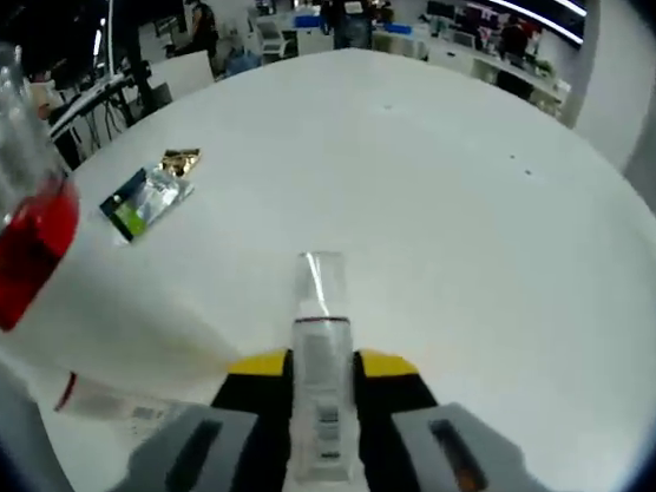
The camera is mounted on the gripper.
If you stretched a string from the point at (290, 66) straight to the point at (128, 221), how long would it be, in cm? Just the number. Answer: 58.0
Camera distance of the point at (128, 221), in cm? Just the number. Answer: 19.2
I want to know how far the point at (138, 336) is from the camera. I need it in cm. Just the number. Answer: 12.8
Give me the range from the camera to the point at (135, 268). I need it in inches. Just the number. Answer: 6.4
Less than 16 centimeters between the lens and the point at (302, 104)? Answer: No.
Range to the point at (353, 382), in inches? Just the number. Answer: 3.8
